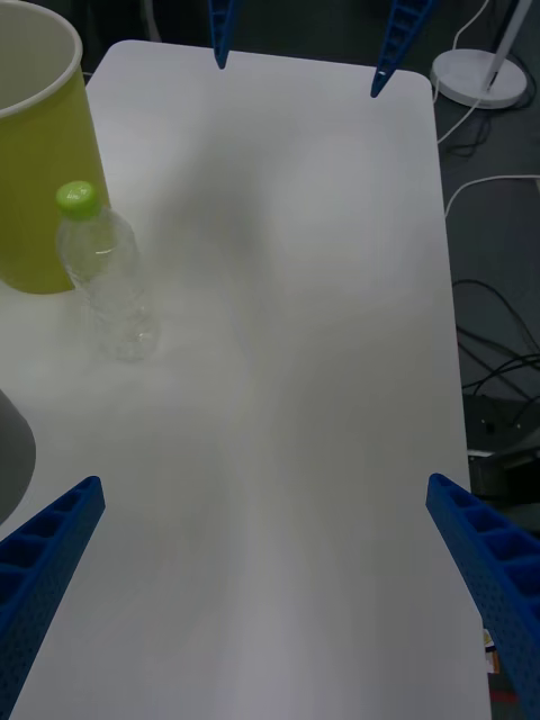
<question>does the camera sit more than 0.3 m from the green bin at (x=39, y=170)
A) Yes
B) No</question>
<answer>A) Yes</answer>
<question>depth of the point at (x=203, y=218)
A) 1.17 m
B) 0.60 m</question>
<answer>B) 0.60 m</answer>
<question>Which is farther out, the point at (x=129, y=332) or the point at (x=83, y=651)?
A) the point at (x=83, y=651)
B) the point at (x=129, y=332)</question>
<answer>B) the point at (x=129, y=332)</answer>
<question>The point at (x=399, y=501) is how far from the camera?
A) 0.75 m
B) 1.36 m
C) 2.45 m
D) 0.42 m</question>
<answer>D) 0.42 m</answer>
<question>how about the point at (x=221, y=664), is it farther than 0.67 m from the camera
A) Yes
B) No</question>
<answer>B) No</answer>
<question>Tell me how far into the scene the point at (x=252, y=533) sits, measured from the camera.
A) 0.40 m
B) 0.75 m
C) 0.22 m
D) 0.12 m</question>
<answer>A) 0.40 m</answer>
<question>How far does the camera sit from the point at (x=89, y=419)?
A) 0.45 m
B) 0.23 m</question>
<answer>A) 0.45 m</answer>
